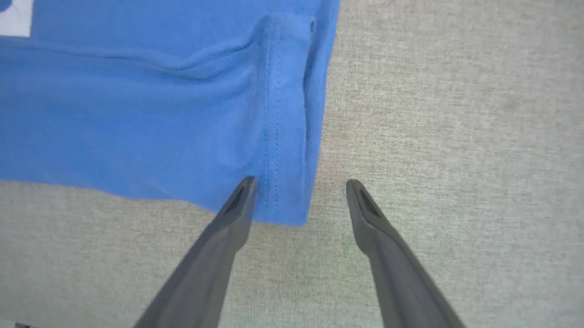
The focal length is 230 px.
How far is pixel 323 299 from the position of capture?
0.118 m

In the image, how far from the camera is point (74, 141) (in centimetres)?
12.0

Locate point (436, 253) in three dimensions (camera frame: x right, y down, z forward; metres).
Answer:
(0.073, 0.047, 0.113)

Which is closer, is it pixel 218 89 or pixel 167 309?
pixel 167 309

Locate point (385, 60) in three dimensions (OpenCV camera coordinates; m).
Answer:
(0.046, -0.050, 0.110)

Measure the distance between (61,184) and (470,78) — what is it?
228 mm

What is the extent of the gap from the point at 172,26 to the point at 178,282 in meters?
0.120

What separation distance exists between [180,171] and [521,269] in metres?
0.186

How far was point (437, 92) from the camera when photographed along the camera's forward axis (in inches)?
4.28

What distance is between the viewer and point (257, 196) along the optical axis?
10.9 centimetres

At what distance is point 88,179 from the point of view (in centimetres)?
12.3

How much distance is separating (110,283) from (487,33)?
24.7 centimetres

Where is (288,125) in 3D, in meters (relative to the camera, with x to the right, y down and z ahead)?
(-0.002, -0.017, 0.104)

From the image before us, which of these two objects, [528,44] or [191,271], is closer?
[191,271]

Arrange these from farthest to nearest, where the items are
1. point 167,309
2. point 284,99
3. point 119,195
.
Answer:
point 119,195
point 284,99
point 167,309

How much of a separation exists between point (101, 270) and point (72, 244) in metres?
0.023

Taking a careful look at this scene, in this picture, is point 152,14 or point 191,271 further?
point 152,14

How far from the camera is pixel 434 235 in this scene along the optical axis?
0.112 m

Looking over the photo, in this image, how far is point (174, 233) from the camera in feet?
0.402

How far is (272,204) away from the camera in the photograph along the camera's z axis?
111mm

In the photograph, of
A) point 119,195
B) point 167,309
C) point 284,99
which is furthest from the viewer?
point 119,195

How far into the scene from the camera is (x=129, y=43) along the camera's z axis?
0.115 m

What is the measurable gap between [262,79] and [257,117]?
0.058 ft
